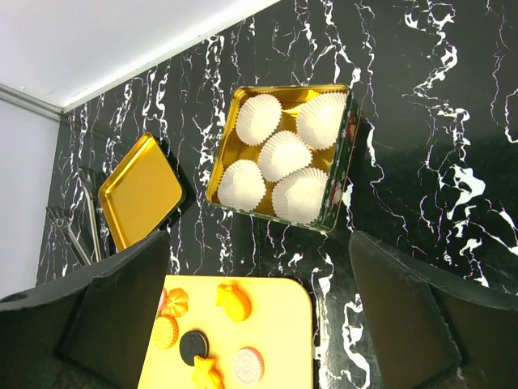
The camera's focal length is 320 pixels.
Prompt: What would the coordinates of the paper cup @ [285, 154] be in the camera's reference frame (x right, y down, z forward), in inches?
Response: (1.2, -2.2, 15.9)

